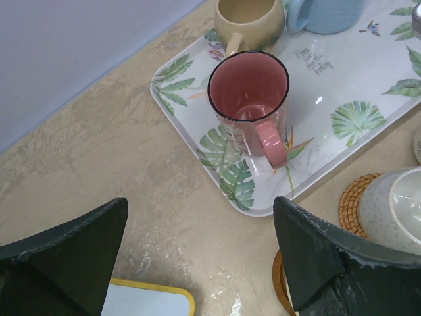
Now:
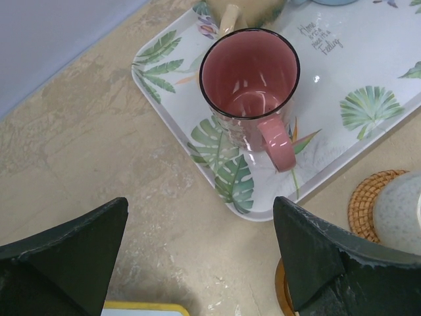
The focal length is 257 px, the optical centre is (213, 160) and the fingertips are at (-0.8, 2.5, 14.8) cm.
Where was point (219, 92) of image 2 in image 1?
[225, 103]
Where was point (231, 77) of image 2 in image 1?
[235, 91]
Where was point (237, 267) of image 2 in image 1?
[238, 259]
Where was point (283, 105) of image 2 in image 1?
[276, 111]
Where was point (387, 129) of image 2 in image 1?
[372, 137]
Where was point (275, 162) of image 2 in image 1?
[270, 160]
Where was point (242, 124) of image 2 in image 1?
[242, 127]
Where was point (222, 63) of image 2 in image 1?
[227, 79]
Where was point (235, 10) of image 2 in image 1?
[239, 37]
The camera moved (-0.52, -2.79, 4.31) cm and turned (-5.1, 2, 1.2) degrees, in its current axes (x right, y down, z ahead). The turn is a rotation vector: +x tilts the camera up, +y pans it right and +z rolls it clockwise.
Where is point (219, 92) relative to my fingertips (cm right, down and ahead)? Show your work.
Match in image 1: (225, 103)
Lens distortion: small
Corrected for the turn = (225, 103) rotated by (5.1, -2, -1.2) degrees = (215, 78)
Parallax in y = 78 - 92 = -14 px
Pixels from centre = 78 - 160 = -82 px
Depth = (focal length * move down - pixels from centre * move ahead) / parallax = (257 * (-2.79) - (-82) * 4.31) / (-14) = (-717.03 - (-353.42)) / (-14) = -363.61 / (-14) = 26.0 cm
Right of the camera = (x - centre x) * depth / focal length = (219 - 213) * 26.0 / 257 = 0.6 cm
Down from the camera = (y - centre y) * depth / focal length = (92 - 160) * 26.0 / 257 = -6.9 cm
Offset = (right, down, depth) - fingertips = (0.6, -6.9, 26.0) - (-0.8, 2.5, 14.8) = (1.4, -9.4, 11.2) cm
Is that point where the fingertips would close? no
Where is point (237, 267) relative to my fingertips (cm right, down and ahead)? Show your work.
Match in image 1: (238, 259)
Lens distortion: small
Corrected for the turn = (238, 259) rotated by (5.1, -2, -1.2) degrees = (230, 233)
Parallax in y = 233 - 267 = -34 px
Pixels from centre = 233 - 160 = 73 px
Depth = (focal length * move down - pixels from centre * move ahead) / parallax = (257 * (-2.79) - 73 * 4.31) / (-34) = (-717.03 - 314.63) / (-34) = -1031.66 / (-34) = 30.3 cm
Right of the camera = (x - centre x) * depth / focal length = (237 - 213) * 30.3 / 257 = 2.8 cm
Down from the camera = (y - centre y) * depth / focal length = (267 - 160) * 30.3 / 257 = 12.6 cm
Offset = (right, down, depth) - fingertips = (2.8, 12.6, 30.3) - (-0.8, 2.5, 14.8) = (3.6, 10.1, 15.5) cm
Is that point where the fingertips would close? no
